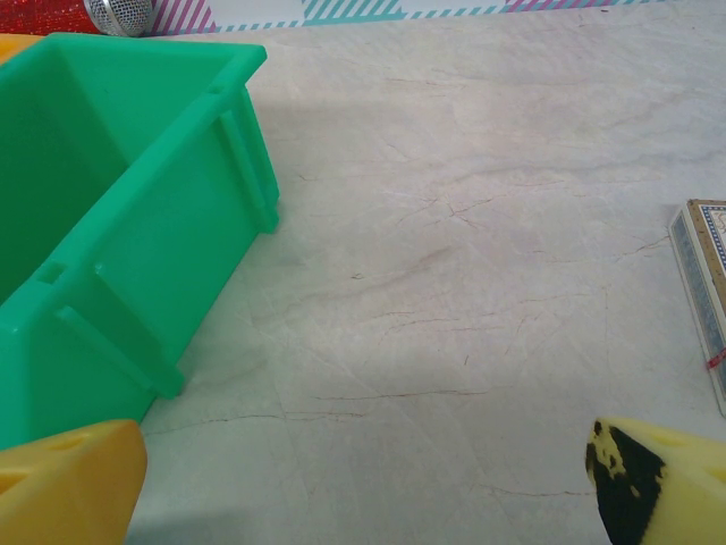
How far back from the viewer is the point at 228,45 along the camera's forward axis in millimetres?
186

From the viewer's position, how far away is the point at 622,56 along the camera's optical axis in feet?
0.954

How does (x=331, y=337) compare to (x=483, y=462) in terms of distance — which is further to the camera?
(x=331, y=337)

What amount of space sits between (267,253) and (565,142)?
0.173 meters

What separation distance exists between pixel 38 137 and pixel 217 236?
4.22 inches

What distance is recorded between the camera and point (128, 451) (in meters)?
0.088

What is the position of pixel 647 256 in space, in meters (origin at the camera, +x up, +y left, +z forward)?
(0.008, -0.126, 0.192)

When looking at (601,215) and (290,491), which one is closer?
(290,491)

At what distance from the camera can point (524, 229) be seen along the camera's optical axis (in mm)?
209

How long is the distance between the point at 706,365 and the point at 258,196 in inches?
7.44

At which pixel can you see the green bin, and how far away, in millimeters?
[114, 227], 128 millimeters

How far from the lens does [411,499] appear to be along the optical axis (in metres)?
0.144

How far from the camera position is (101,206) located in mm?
131

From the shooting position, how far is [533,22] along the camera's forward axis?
0.333 metres

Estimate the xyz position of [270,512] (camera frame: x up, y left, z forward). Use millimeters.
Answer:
(-79, 29, 147)

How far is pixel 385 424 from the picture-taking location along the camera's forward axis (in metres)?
0.161

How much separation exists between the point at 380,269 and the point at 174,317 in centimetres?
9.0

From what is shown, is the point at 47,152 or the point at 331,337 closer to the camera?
the point at 331,337

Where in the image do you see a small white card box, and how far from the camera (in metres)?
[706, 284], 0.170 metres
